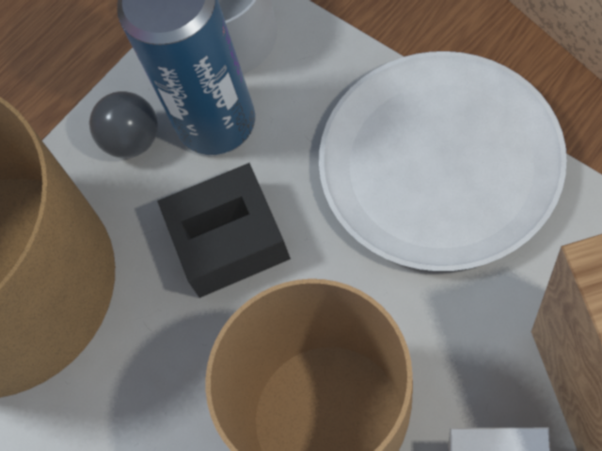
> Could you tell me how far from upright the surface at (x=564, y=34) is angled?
0°
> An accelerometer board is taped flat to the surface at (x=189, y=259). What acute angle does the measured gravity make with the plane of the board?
90°
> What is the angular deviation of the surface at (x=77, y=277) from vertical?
1°
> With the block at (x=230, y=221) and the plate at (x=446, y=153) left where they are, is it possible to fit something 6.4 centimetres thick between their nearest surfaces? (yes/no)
no
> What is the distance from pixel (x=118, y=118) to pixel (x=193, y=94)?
6.8 centimetres
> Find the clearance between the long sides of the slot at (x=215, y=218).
1.3 centimetres
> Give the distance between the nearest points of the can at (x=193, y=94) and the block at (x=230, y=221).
2.7 centimetres
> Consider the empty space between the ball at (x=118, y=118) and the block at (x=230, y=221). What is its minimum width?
4.3 centimetres
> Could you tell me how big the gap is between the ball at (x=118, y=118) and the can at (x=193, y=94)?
0.8 centimetres
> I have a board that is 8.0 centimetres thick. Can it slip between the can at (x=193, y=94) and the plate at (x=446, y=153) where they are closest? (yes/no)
no
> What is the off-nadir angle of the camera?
24°
